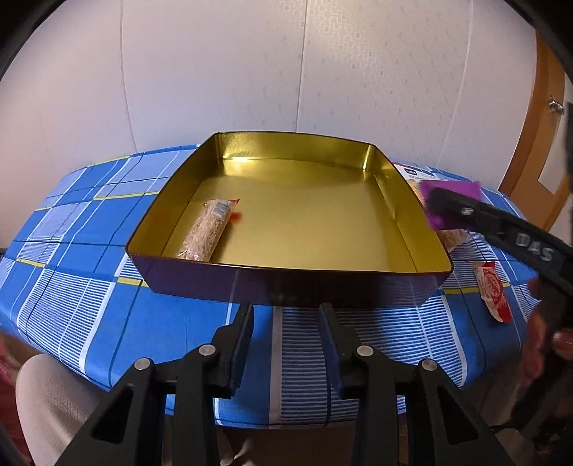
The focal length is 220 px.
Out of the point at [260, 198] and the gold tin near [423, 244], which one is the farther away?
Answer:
point at [260, 198]
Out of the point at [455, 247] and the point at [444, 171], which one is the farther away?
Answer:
point at [444, 171]
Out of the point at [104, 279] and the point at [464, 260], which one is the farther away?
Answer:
point at [464, 260]
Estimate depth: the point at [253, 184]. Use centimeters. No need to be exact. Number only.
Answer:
30
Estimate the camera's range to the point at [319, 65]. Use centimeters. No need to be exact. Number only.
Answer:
32
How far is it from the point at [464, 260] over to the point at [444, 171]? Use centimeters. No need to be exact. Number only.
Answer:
34
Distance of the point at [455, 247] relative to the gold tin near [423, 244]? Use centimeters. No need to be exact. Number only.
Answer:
10
